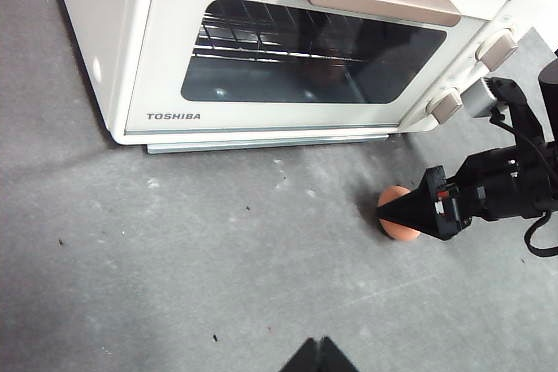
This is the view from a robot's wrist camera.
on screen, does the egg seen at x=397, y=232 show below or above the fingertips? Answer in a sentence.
In the photo, the egg seen at x=397, y=232 is above the fingertips.
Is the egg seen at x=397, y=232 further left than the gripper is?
Nope.
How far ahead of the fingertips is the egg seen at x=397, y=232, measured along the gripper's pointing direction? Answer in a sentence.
Along the gripper's pointing direction, the egg seen at x=397, y=232 lies ahead of the fingertips by 32.2 centimeters.
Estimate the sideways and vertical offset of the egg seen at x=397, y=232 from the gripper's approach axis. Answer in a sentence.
The in-plane displacement from the gripper axis to the egg seen at x=397, y=232 amounts to 7.7 centimeters to the right and 8.0 centimeters down.
